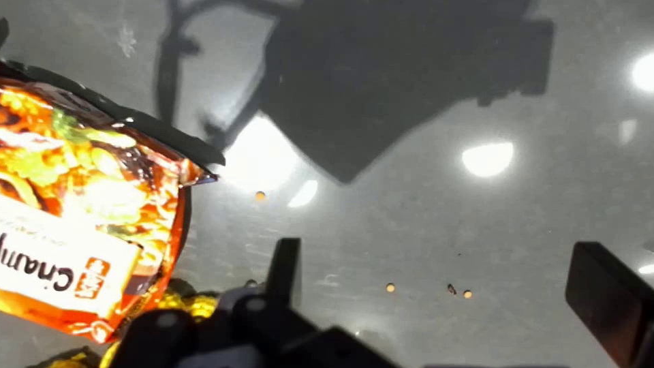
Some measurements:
[request] The spot at pixel column 593, row 95 to the red-orange noodle packet seen at column 39, row 192, how far?
[reply] about 338 millimetres
[request] I'd like the distance from the camera to the red-orange noodle packet seen at column 39, row 192.
[reply] about 281 millimetres
[request] Checking: how far is the spot at pixel column 640, row 87 from my camera right now?
[reply] about 320 millimetres
[request] Could you check which is nearer to the camera, the spot at pixel column 200, row 356 or the spot at pixel column 196, row 92?
[reply] the spot at pixel column 200, row 356
[request] distance the spot at pixel column 640, row 87 and the spot at pixel column 196, row 92
[reply] about 283 millimetres
[request] How far is the spot at pixel column 510, row 84 from where the picture was taken?
[reply] about 317 millimetres
